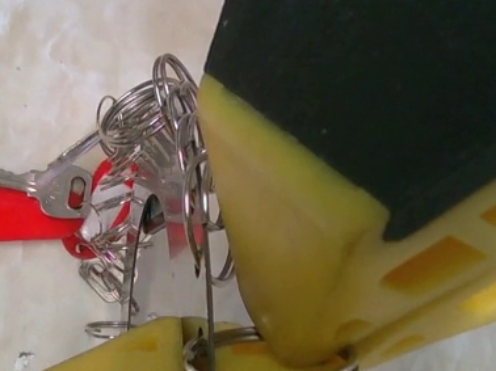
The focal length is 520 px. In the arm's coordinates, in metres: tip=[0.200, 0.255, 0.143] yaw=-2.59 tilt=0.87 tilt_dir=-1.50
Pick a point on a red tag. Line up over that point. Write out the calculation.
Red tag: at (13, 219)
Where the gripper would land: (200, 345)
Gap right in the picture ~ -0.016 m
Gap up in the picture ~ 0.039 m
Picture right, in the arm's axes = (cos(yaw), sin(yaw)) = (cos(-2.59), sin(-2.59)) = (-0.852, -0.524)
Picture up, in the arm's axes = (-sin(yaw), cos(yaw)) = (0.524, -0.852)
Move = gap right * picture right + gap up * picture up = -0.016 * (-0.852, -0.524) + 0.039 * (0.524, -0.852) = (0.034, -0.025) m
New position = tip + move = (0.200, 0.255) + (0.034, -0.025) = (0.234, 0.230) m
Distance to move = sqrt(0.034**2 + (-0.025)**2) = 0.042 m
Lined up before moving (within 0.02 m)? 0.042 >= 0.02, so no
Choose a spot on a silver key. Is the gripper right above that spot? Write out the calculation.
Silver key: at (26, 181)
Where the gripper would land: (200, 345)
Gap right in the picture ~ -0.012 m
Gap up in the picture ~ 0.055 m
Picture right, in the arm's axes = (cos(yaw), sin(yaw)) = (cos(-2.59), sin(-2.59)) = (-0.852, -0.524)
Picture up, in the arm's axes = (-sin(yaw), cos(yaw)) = (0.524, -0.852)
Move = gap right * picture right + gap up * picture up = -0.012 * (-0.852, -0.524) + 0.055 * (0.524, -0.852) = (0.039, -0.041) m
New position = tip + move = (0.200, 0.255) + (0.039, -0.041) = (0.239, 0.214) m
Distance to move = sqrt(0.039**2 + (-0.041)**2) = 0.057 m
Lined up (within 0.02 m)? 0.057 >= 0.02, so no
